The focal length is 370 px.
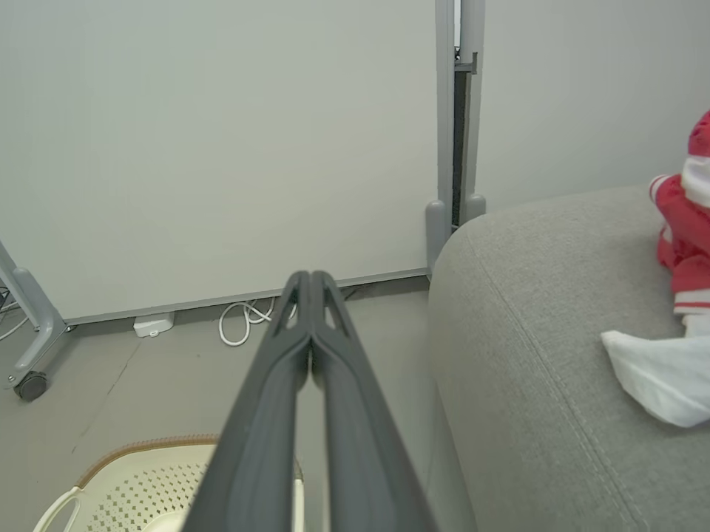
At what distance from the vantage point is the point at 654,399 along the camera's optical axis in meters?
0.206

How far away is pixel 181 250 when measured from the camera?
29.99 inches

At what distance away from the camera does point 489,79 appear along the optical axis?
644 millimetres

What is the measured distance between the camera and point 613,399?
0.777 ft

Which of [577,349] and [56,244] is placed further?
[56,244]

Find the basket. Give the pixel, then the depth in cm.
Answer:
(138, 466), 45.3 cm

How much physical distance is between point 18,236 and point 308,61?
731mm

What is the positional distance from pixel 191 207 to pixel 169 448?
458 millimetres

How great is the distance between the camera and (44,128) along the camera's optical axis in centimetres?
59.9

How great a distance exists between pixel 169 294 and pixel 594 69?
3.163 feet

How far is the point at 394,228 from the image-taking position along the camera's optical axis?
785mm

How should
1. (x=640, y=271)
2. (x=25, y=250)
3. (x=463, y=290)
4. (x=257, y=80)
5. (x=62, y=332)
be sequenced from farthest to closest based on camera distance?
1. (x=62, y=332)
2. (x=25, y=250)
3. (x=257, y=80)
4. (x=463, y=290)
5. (x=640, y=271)

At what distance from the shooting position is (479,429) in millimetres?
341

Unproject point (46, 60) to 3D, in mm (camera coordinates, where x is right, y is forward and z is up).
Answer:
(-526, 542, 355)

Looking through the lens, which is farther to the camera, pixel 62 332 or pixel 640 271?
pixel 62 332

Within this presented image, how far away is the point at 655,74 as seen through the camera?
25.92 inches

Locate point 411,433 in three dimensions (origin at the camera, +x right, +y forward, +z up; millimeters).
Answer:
(91, 604, -276)

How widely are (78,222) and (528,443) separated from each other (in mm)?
863

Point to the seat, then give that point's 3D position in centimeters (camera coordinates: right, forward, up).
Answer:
[546, 333], at (14.7, 29.5, -5.2)
